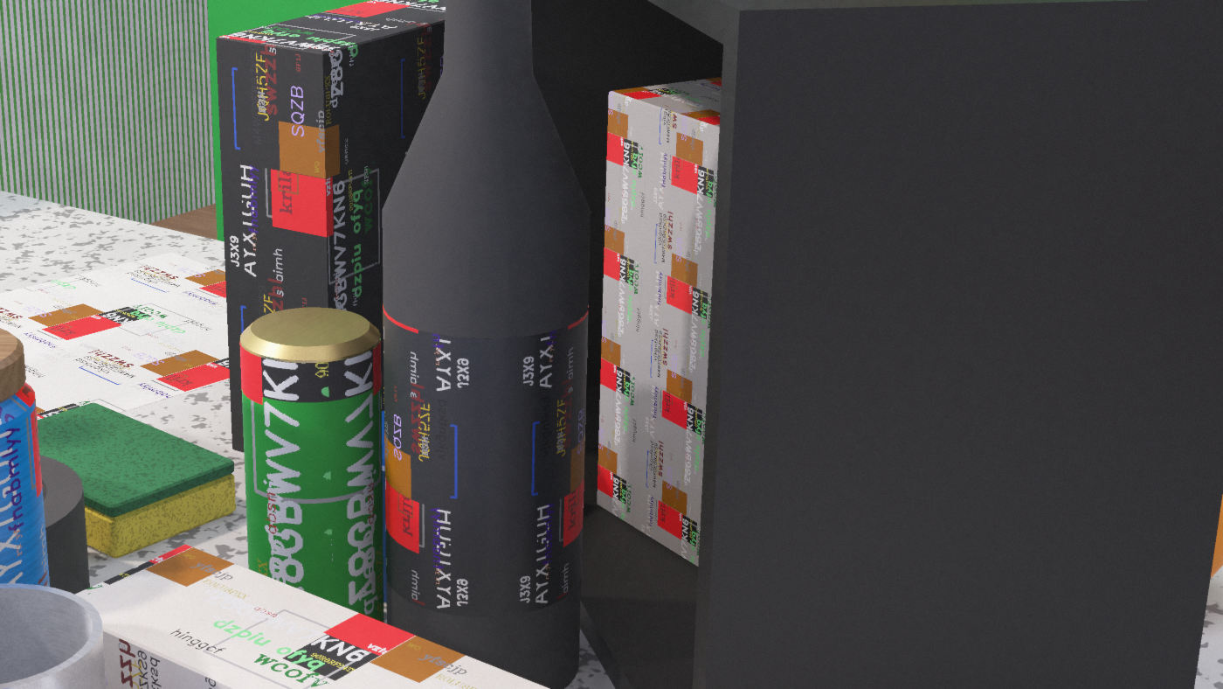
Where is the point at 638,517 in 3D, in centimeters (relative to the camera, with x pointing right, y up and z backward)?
(1.2, -7.6, -86.6)

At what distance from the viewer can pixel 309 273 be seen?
0.914m

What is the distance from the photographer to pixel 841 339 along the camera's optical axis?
0.623 m

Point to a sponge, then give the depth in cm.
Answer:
(136, 477), 87.3 cm

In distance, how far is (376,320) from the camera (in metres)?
0.953

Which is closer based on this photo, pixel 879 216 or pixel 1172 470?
pixel 879 216

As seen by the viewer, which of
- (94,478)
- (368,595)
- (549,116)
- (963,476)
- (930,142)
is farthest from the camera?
(94,478)

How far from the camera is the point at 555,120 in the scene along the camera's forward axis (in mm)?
981

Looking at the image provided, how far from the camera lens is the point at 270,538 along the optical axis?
2.467 ft

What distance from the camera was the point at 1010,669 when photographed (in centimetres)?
68.7

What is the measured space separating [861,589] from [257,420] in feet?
0.782

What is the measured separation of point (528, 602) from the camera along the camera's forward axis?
73.3 centimetres

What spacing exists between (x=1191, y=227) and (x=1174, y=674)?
0.558ft

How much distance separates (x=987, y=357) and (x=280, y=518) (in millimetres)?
277

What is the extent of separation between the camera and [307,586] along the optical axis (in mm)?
754

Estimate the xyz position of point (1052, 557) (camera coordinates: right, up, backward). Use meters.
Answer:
(0.152, -0.073, -0.676)

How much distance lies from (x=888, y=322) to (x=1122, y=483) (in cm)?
11.3

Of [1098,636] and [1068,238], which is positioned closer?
[1068,238]
